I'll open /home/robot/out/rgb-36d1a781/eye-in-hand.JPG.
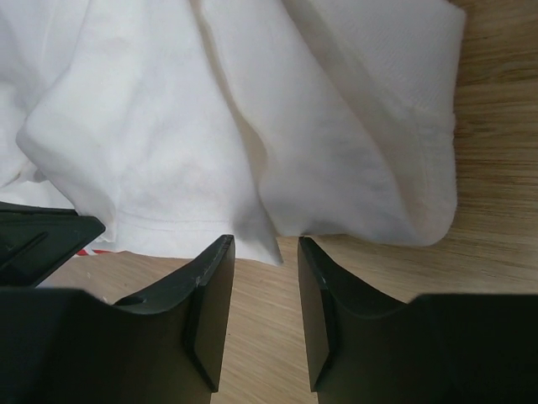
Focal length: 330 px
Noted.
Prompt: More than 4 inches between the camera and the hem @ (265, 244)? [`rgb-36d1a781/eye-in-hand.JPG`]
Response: yes

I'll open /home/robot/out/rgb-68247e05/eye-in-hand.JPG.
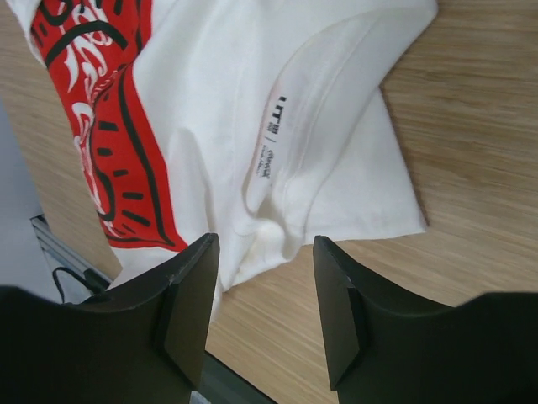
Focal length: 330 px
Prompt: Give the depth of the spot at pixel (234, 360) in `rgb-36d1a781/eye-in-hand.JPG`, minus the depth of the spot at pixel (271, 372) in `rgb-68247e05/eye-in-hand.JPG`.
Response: -2.2 inches

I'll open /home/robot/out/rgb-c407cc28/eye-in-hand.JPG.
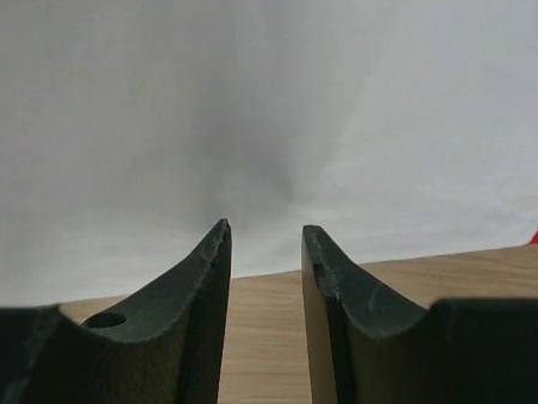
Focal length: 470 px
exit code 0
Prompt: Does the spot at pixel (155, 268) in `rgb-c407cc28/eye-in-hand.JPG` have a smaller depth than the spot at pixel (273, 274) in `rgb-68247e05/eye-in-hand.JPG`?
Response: yes

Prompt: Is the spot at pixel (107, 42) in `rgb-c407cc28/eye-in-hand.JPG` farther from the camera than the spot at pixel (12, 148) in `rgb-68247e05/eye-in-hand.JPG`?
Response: no

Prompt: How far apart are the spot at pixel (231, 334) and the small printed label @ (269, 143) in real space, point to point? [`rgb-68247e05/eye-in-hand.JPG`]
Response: 9.5 inches

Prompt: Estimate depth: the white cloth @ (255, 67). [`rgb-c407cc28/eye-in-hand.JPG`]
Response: 5.2 inches

